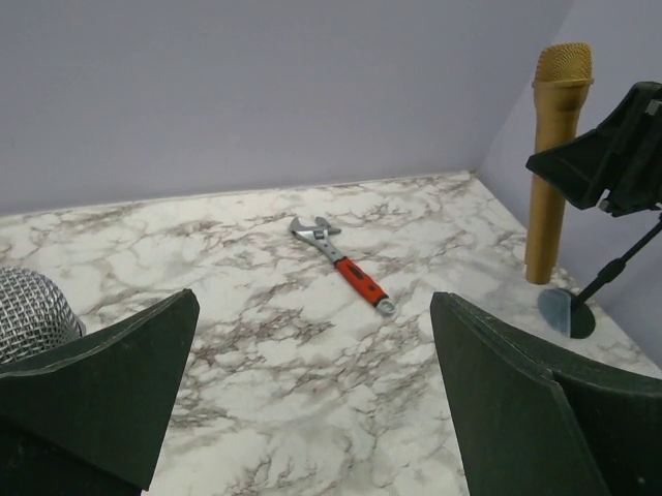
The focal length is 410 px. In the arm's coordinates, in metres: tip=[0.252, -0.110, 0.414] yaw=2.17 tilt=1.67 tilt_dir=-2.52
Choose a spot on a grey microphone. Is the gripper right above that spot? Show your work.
Grey microphone: at (39, 322)
Spot straight below the gripper: below the image
Offset right in the image ≈ -0.091 m
Offset up in the image ≈ -0.014 m, ignoring height (the point only appears above the landing spot because of the viewpoint)
Image right, in the arm's axes = (cos(yaw), sin(yaw)) = (cos(2.17), sin(2.17)) = (-0.564, 0.826)
Image up, in the arm's axes = (-sin(yaw), cos(yaw)) = (-0.826, -0.564)
Move = offset right × image right + offset up × image up = -0.091 × (-0.564, 0.826) + (-0.014) × (-0.826, -0.564) = (0.063, -0.067) m
Goal = tip + move = (0.252, -0.110) + (0.063, -0.067) = (0.315, -0.177) m
Distance to move = √(0.063² + (-0.067)²) = 0.092 m
Lined up (within 0.02 m)? 0.092 ≥ 0.02, so no
